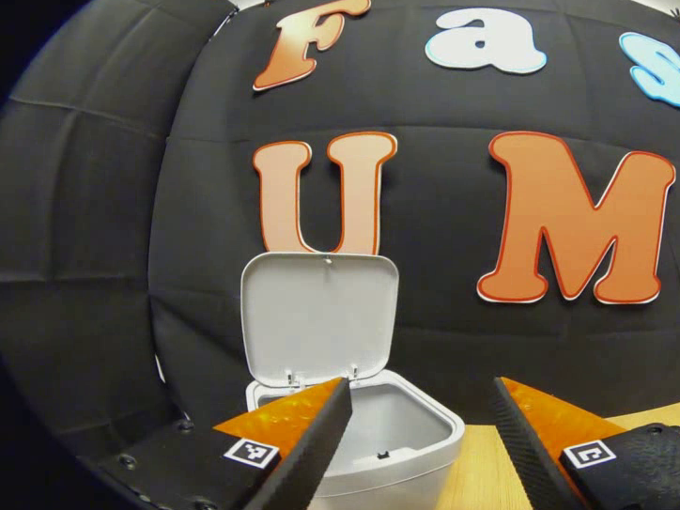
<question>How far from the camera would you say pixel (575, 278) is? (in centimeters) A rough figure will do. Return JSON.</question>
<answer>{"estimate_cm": 38}</answer>
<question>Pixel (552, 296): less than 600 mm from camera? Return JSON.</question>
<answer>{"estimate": true}</answer>
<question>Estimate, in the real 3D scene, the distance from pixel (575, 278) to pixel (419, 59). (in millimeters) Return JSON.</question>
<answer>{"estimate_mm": 572}</answer>
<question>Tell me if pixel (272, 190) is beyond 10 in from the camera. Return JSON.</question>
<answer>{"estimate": true}</answer>
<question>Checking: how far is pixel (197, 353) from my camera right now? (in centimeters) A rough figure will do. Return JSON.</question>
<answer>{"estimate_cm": 71}</answer>
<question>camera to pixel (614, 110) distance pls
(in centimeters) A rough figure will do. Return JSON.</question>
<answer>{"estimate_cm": 30}</answer>
